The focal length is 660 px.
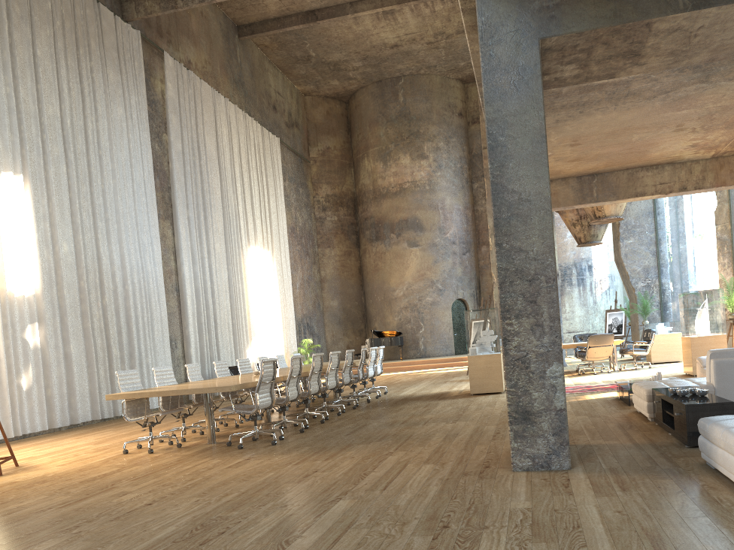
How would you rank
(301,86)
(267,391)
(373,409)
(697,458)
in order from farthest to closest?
(301,86)
(373,409)
(267,391)
(697,458)

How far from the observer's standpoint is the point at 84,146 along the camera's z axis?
44.1ft

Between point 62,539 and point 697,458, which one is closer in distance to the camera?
point 62,539

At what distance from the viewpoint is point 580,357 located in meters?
14.5

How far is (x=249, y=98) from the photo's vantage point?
894 inches

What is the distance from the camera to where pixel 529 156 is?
5180 millimetres

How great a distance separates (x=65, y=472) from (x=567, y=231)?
21875mm

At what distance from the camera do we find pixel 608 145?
10.6 m

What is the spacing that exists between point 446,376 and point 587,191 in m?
7.65

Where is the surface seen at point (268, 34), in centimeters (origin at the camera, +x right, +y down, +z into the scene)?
(-324, -784, 2325)

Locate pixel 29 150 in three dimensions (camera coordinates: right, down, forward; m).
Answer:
(-5.83, -2.12, 11.91)

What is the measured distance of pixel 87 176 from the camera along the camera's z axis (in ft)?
43.9

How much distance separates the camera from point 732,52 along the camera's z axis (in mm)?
5803

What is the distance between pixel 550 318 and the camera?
5039mm

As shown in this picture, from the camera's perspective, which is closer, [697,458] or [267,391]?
[697,458]

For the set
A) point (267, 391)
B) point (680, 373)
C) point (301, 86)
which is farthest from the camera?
point (301, 86)

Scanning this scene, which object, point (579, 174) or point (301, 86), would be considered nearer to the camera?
point (579, 174)

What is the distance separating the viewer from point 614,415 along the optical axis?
7620mm

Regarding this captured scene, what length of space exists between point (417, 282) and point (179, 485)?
2148cm

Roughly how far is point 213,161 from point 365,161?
10.2 m

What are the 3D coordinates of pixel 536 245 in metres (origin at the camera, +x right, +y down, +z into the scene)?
(1.29, -0.22, 5.11)

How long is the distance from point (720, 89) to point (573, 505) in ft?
21.9

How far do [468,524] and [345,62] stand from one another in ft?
79.1
